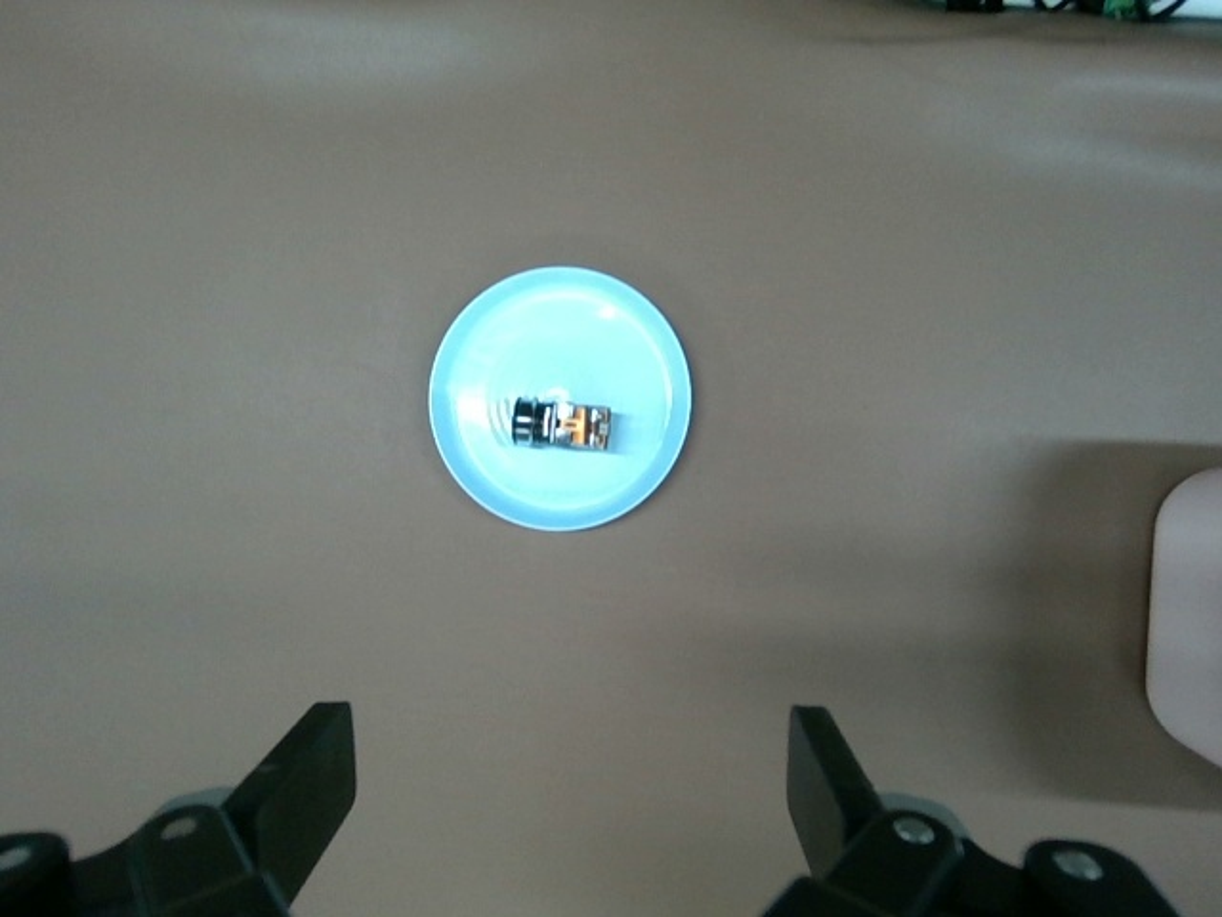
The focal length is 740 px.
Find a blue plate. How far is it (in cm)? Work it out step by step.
Position in the image: (575, 335)
Endpoints: (560, 268), (560, 530)
Size in the image = 530 - 268 = 262 px
Real size: about 18.5 cm
Distance = focal length * real size / size in the image = 740 * 18.5 / 262 = 52.3 cm
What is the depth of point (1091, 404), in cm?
52.5
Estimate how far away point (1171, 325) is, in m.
0.523
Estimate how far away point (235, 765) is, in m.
0.547
